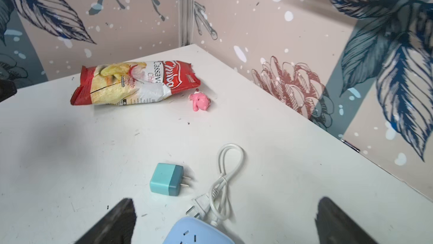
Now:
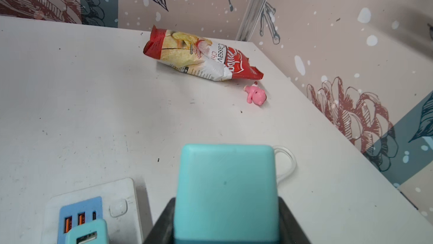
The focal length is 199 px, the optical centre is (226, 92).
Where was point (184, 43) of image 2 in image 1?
[114, 78]
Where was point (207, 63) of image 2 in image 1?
[142, 89]
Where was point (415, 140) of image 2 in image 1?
[344, 94]
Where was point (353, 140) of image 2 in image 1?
[299, 109]
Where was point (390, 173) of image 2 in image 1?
[334, 127]
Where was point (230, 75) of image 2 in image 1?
[169, 92]
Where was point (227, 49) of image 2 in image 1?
[164, 64]
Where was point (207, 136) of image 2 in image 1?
[156, 162]
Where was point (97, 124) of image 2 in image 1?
[37, 197]
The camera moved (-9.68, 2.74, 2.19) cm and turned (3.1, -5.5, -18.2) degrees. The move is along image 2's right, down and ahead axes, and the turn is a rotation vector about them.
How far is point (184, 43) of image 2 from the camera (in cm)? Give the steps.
In image 1: (114, 78)
Lens distortion: small
Corrected for the turn = (114, 78) rotated by (-3.1, 5.5, 18.2) degrees = (146, 59)
Parallax in x = 146 - 184 = -38 px
Pixels from centre = 146 - 226 = -80 px
Depth = (focal length * move right - pixels from centre * move ahead) / parallax = (199 * (-9.68) - (-80) * 2.19) / (-38) = (-1926.32 - (-175.2)) / (-38) = -1751.12 / (-38) = 46.1 cm
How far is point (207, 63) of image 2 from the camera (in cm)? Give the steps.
In image 1: (142, 89)
Lens distortion: small
Corrected for the turn = (142, 89) rotated by (-3.1, 5.5, 18.2) degrees = (167, 77)
Parallax in x = 167 - 207 = -40 px
Pixels from centre = 167 - 226 = -59 px
Depth = (focal length * move right - pixels from centre * move ahead) / parallax = (199 * (-9.68) - (-59) * 2.19) / (-40) = (-1926.32 - (-129.21)) / (-40) = -1797.11 / (-40) = 44.9 cm
